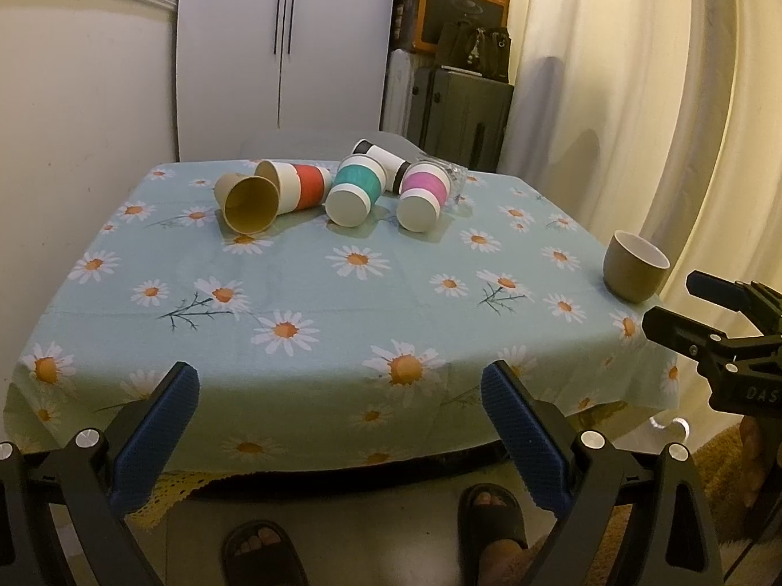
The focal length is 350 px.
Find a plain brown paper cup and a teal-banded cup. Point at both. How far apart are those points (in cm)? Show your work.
Plain brown paper cup: at (249, 200), depth ≈ 41.9 cm
Teal-banded cup: at (361, 179), depth ≈ 43.7 cm
Difference in the image plane ≈ 14.0 cm
Depth difference = 43.7 − 41.9 = 1.8 cm
Distance = √(difference in the image plane² + depth difference²) = √(14.0² + 1.8²) = 14.1 cm
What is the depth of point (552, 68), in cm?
94.5
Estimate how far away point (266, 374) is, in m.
0.249
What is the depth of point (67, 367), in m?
0.217
